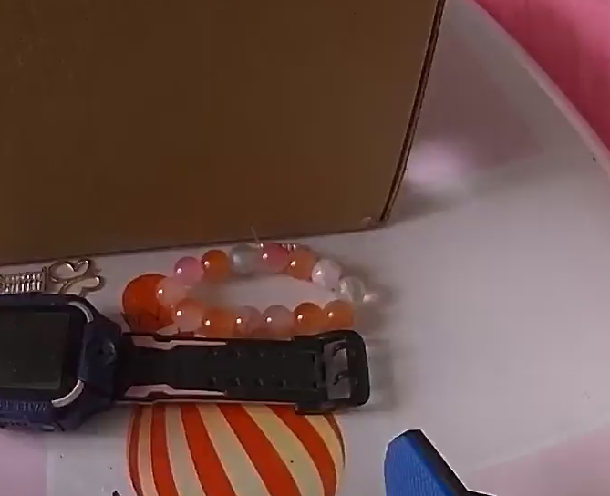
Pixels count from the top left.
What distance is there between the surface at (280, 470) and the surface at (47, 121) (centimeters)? 11.0 cm or so.
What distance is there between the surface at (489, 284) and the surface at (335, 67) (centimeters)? 8.9 cm or so.
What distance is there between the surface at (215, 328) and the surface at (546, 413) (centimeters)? 10.3 cm or so.
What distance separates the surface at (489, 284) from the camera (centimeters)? Maybe 18.1 cm.
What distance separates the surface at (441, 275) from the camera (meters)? It's 0.181 m away.
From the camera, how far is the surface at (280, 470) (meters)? Close to 0.141 m.
